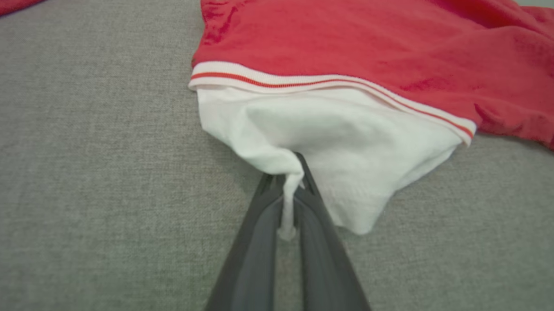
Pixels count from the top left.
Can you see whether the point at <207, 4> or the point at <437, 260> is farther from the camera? the point at <207, 4>
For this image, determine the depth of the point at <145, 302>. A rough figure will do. 3 inches
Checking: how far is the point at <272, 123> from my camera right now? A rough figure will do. 4 inches
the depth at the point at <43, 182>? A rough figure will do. 4 inches
